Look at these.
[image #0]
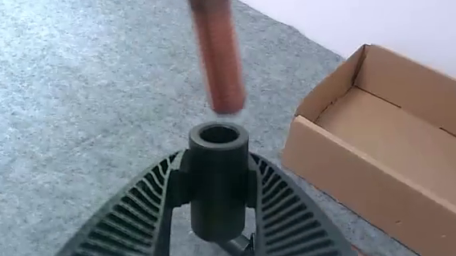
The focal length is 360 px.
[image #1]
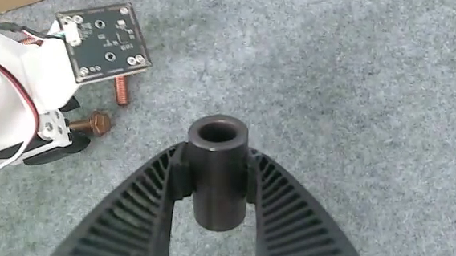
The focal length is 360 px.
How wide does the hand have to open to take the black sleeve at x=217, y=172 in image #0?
0.023 m.
